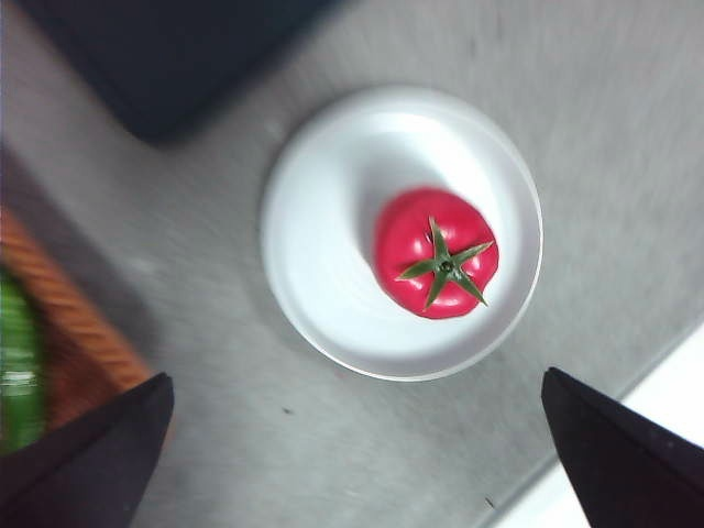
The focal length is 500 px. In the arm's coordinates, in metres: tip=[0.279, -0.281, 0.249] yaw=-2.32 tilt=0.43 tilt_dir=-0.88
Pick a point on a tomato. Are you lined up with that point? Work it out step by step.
Tomato: pixel (436, 250)
Where the gripper would land: (343, 330)
Gap right in the image ≈ 0.051 m
Gap up in the image ≈ 0.048 m
Image right, in the arm's axes = (cos(yaw), sin(yaw)) = (cos(-2.32), sin(-2.32)) = (-0.681, -0.732)
Image up, in the arm's axes = (-sin(yaw), cos(yaw)) = (0.732, -0.681)
Move = gap right × image right + gap up × image up = 0.051 × (-0.681, -0.732) + 0.048 × (0.732, -0.681) = (0.000, -0.070) m
New position = tip + move = (0.279, -0.281) + (0.000, -0.070) = (0.279, -0.351) m
Distance to move = √(0.000² + (-0.070)²) = 0.070 m
Lined up (within 0.02 m)? 0.070 ≥ 0.02, so no
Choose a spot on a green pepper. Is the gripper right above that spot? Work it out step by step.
Green pepper: pixel (23, 422)
Where the gripper would land: (343, 330)
Gap right in the image ≈ -0.191 m
Gap up in the image ≈ -0.050 m
Image right, in the arm's axes = (cos(yaw), sin(yaw)) = (cos(-2.32), sin(-2.32)) = (-0.681, -0.732)
Image up, in the arm's axes = (-sin(yaw), cos(yaw)) = (0.732, -0.681)
Move = gap right × image right + gap up × image up = -0.191 × (-0.681, -0.732) + (-0.050) × (0.732, -0.681) = (0.093, 0.174) m
New position = tip + move = (0.279, -0.281) + (0.093, 0.174) = (0.372, -0.107) m
Distance to move = √(0.093² + 0.174²) = 0.197 m
Lined up (within 0.02 m)? 0.197 ≥ 0.02, so no
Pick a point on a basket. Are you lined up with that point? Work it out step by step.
Basket: pixel (113, 367)
Where the gripper would land: (343, 330)
Gap right in the image ≈ -0.127 m
Gap up in the image ≈ -0.014 m
Image right, in the arm's axes = (cos(yaw), sin(yaw)) = (cos(-2.32), sin(-2.32)) = (-0.681, -0.732)
Image up, in the arm's axes = (-sin(yaw), cos(yaw)) = (0.732, -0.681)
Move = gap right × image right + gap up × image up = -0.127 × (-0.681, -0.732) + (-0.014) × (0.732, -0.681) = (0.076, 0.102) m
New position = tip + move = (0.279, -0.281) + (0.076, 0.102) = (0.355, -0.179) m
Distance to move = √(0.076² + 0.102²) = 0.127 m
Lined up (within 0.02 m)? 0.127 ≥ 0.02, so no
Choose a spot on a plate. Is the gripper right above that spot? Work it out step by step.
Plate: pixel (385, 142)
Where the gripper would land: (343, 330)
Gap right in the image ≈ 0.029 m
Gap up in the image ≈ 0.126 m
Image right, in the arm's axes = (cos(yaw), sin(yaw)) = (cos(-2.32), sin(-2.32)) = (-0.681, -0.732)
Image up, in the arm's axes = (-sin(yaw), cos(yaw)) = (0.732, -0.681)
Move = gap right × image right + gap up × image up = 0.029 × (-0.681, -0.732) + 0.126 × (0.732, -0.681) = (0.072, -0.107) m
New position = tip + move = (0.279, -0.281) + (0.072, -0.107) = (0.351, -0.388) m
Distance to move = √(0.072² + (-0.107)²) = 0.129 m
Lined up (within 0.02 m)? 0.129 ≥ 0.02, so no
